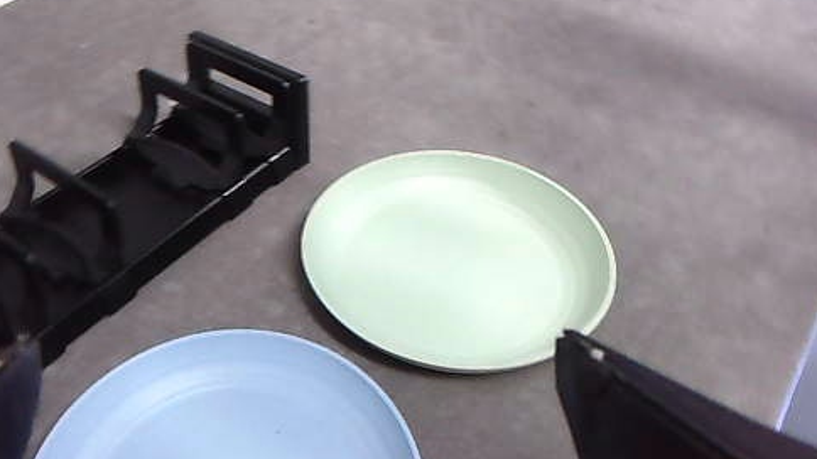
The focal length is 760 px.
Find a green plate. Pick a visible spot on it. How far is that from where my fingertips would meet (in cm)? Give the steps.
Where the fingertips would meet: at (299, 360), depth ≈ 13.3 cm
Green plate: at (458, 259), depth ≈ 52.1 cm
Ahead = object depth - fingertip depth = 52.1 - 13.3 = 38.8 cm
Right of the fingertips ≈ 10.8 cm
Down from the fingertips ≈ 0.9 cm
Distance = sqrt(ahead^2 + right^2 + down^2) = sqrt(38.8^2 + 10.8^2 + 0.9^2) = 40.3 cm
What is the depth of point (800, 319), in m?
0.48
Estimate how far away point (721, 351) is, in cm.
46.0
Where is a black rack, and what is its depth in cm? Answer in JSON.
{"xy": [68, 253], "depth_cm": 50.7}
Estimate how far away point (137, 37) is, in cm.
76.5
